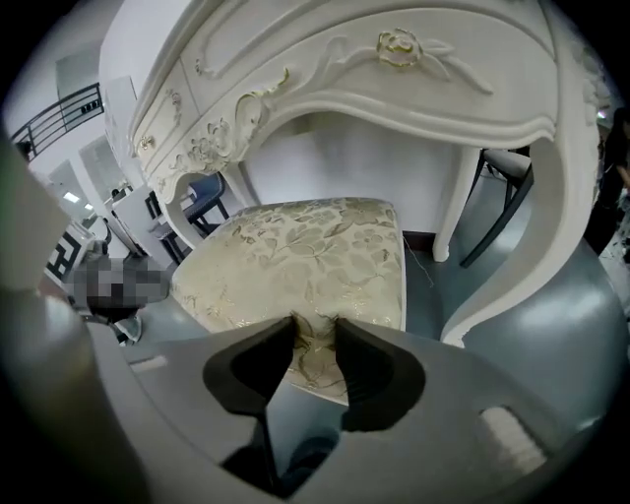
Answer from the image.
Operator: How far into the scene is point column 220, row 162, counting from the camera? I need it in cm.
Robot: Close to 17.8 centimeters.
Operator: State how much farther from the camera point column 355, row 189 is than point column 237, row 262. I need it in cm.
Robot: About 40.4 centimeters further away.
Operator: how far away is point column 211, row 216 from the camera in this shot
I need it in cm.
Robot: About 107.1 centimeters from the camera.
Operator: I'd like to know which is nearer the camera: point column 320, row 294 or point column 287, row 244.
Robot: Point column 320, row 294 is in front.
